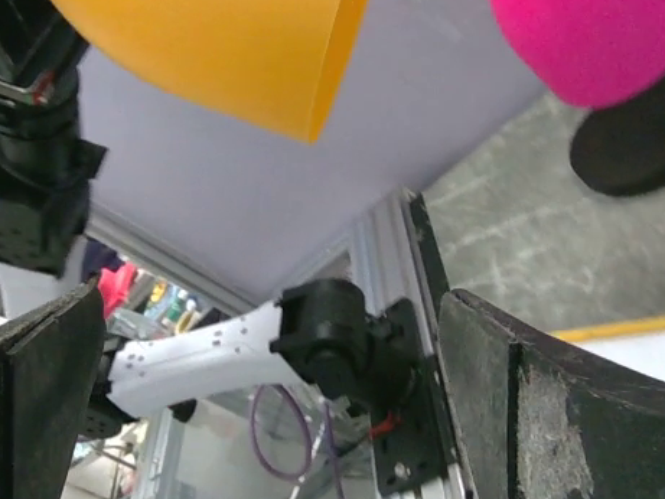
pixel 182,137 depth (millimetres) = 702
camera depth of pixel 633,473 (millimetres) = 70
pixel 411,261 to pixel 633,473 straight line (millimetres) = 586
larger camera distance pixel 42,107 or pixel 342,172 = pixel 342,172
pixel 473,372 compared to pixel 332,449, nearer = pixel 473,372
